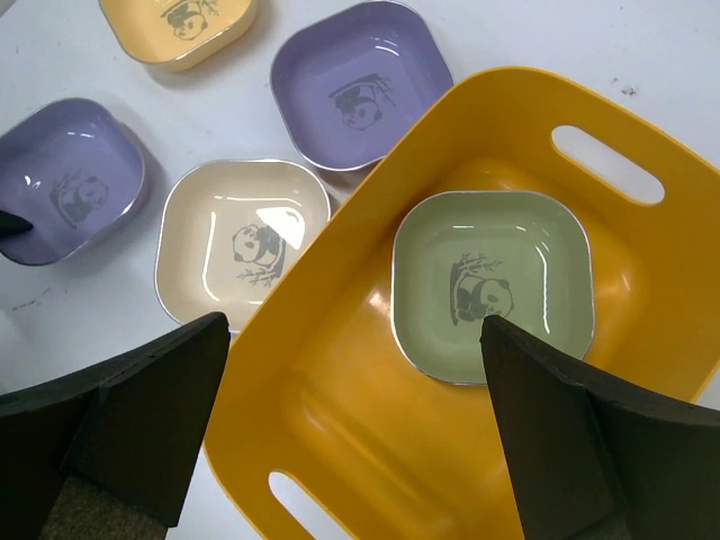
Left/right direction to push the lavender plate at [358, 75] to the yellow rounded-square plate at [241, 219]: left.
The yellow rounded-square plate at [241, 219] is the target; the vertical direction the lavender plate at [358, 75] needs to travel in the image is down.
